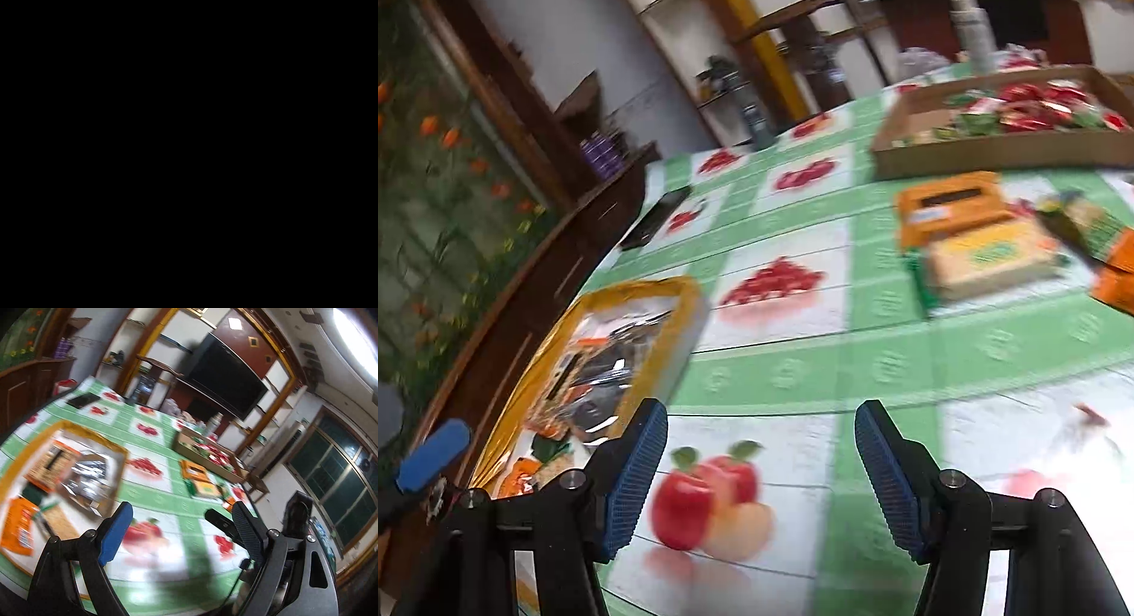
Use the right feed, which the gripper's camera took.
Query: Find the depth of the green-edged cracker pack at x=983, y=262. I need it in inches. Just the number.
Result: 7.7
Query: Next: the bottle at x=972, y=26 or the orange box at x=948, y=207, which is closer to the camera?
Result: orange box
Query: Figure out whether the wooden cabinet at x=519, y=286 or point x=733, y=57 is nearer the camera.
Result: wooden cabinet at x=519, y=286
Query: Verify: point x=594, y=141 has smaller depth from the camera than point x=1053, y=259.
Result: Nope
Query: Estimate depth: point x=506, y=286. I need it in inches. Just the number.
Result: 42.7
Query: Find the distance between point x=872, y=18 and the camera. I need it in inches. Just the number.
Result: 45.7
Query: Give the depth of point x=882, y=112 relative to the camera. I need it in inches. Just the number.
Result: 20.0
